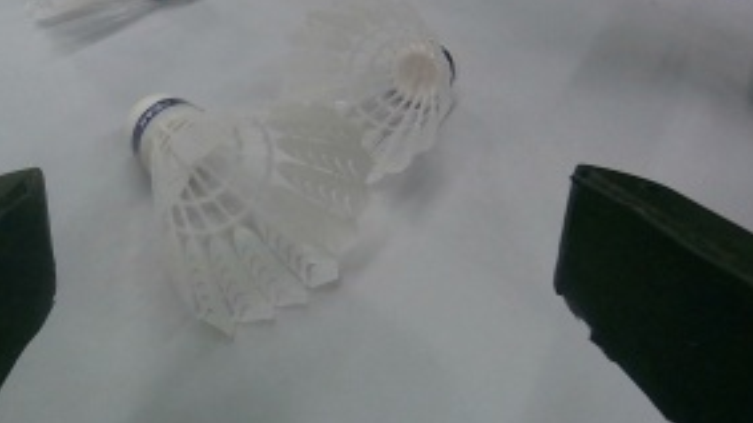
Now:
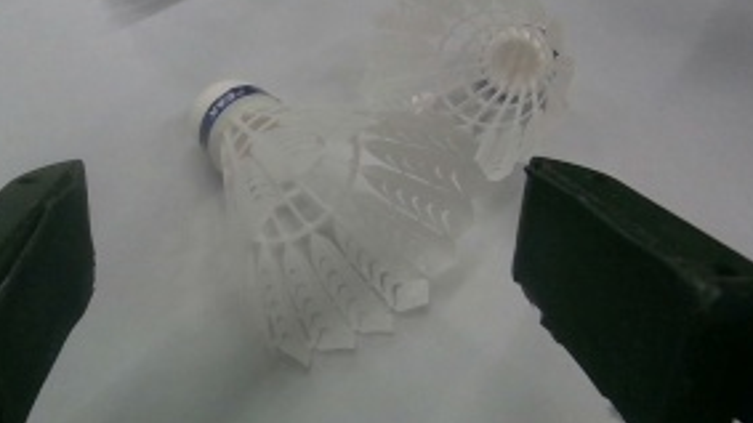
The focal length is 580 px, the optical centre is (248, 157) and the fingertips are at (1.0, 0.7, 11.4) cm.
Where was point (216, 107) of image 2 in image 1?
[145, 118]
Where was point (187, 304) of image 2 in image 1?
[124, 291]
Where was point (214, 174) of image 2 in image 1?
[145, 178]
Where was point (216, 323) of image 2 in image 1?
[150, 305]
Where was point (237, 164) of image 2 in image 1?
[162, 164]
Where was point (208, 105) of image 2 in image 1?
[139, 116]
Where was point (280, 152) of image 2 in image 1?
[202, 153]
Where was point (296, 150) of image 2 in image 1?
[217, 151]
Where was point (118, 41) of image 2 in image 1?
[60, 68]
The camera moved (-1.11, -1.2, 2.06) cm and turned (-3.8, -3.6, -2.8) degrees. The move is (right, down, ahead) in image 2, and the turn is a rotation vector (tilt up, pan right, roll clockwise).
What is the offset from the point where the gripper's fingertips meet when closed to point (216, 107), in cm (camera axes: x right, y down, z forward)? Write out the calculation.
Match in image 1: (145, 118)
Lens distortion: small
Without the rotation = (145, 118) rotated by (3.8, 3.6, 2.8) degrees = (185, 76)
Disparity in x = 185 − 216 = -31 px
Pixels from centre = 185 − 248 = -63 px
Depth = (focal length × move right − pixels from centre × move ahead) ÷ disparity = (580 × (-1.11) − (-63) × 2.06) ÷ (-31) = (-643.8 − (-129.78)) ÷ (-31) = -514.02 ÷ (-31) = 16.6 cm
Right of the camera = (x − centre x) × depth ÷ focal length = (216 − 248) × 16.6 ÷ 580 = -0.9 cm
Down from the camera = (y − centre y) × depth ÷ focal length = (107 − 157) × 16.6 ÷ 580 = -1.4 cm
From the fingertips = (right, down, depth) − fingertips = (-0.9, -1.4, 16.6) − (1.0, 0.7, 11.4) = (-1.9, -2.1, 5.2) cm
Between the fingers? no
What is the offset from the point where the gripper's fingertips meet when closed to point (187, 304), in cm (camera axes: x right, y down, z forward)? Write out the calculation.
Match in image 1: (124, 291)
Lens distortion: small
Without the rotation = (124, 291) rotated by (3.8, 3.6, 2.8) degrees = (158, 245)
Disparity in y = 245 − 304 = -59 px
Pixels from centre = 245 − 157 = 88 px
Depth = (focal length × move down − pixels from centre × move ahead) ÷ disparity = (580 × (-1.2) − 88 × 2.06) ÷ (-59) = (-696 − 181.28) ÷ (-59) = -877.28 ÷ (-59) = 14.9 cm
Right of the camera = (x − centre x) × depth ÷ focal length = (187 − 248) × 14.9 ÷ 580 = -1.6 cm
Down from the camera = (y − centre y) × depth ÷ focal length = (304 − 157) × 14.9 ÷ 580 = 3.8 cm
From the fingertips = (right, down, depth) − fingertips = (-1.6, 3.8, 14.9) − (1.0, 0.7, 11.4) = (-2.6, 3.1, 3.5) cm
Between the fingers? no
